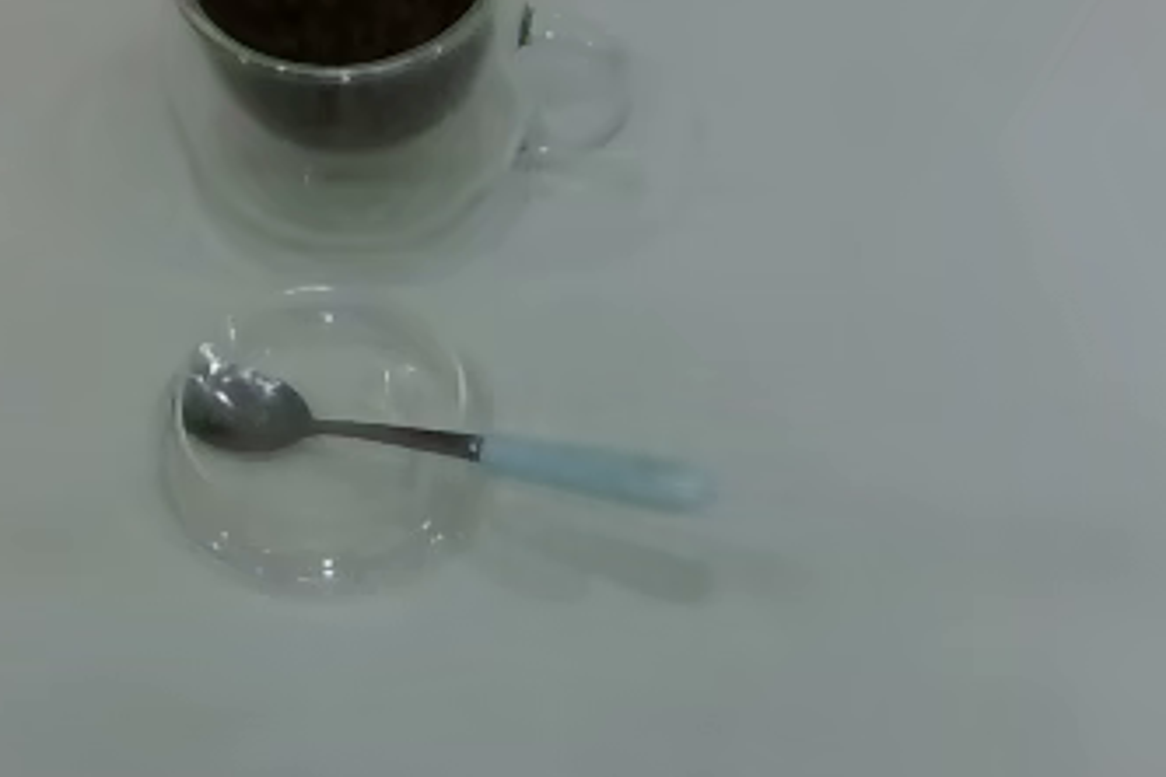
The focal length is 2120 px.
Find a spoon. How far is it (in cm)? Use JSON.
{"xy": [250, 414], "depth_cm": 54.9}
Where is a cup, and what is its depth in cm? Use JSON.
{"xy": [334, 155], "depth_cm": 56.4}
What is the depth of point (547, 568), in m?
0.532
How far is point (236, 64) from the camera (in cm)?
53.0
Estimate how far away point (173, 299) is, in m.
0.571
